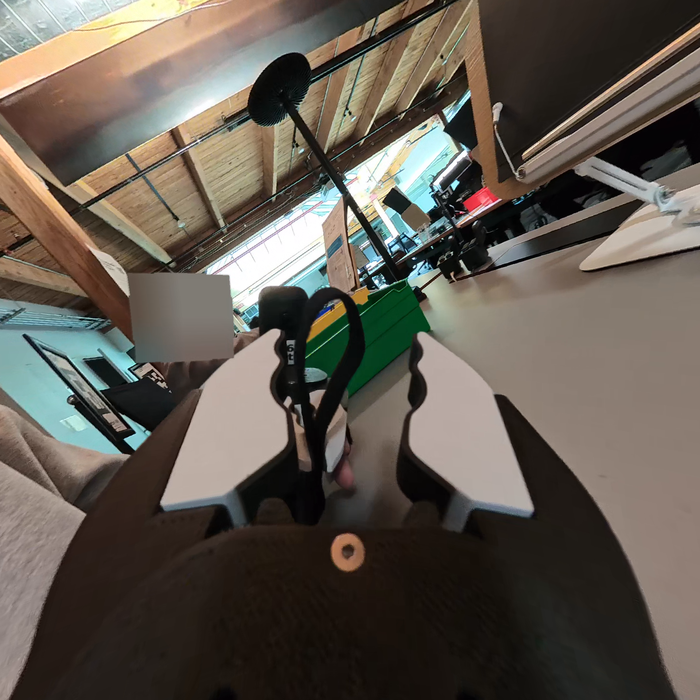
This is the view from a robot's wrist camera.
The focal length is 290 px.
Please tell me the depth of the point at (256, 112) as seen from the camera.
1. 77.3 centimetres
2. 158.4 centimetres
2
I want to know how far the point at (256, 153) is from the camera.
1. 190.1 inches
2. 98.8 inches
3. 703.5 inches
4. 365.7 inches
1
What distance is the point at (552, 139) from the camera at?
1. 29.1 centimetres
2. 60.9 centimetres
1
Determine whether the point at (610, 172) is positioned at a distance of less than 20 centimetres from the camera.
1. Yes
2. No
2
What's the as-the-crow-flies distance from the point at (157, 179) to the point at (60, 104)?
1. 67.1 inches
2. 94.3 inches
2
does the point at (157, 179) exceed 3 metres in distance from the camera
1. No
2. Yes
2
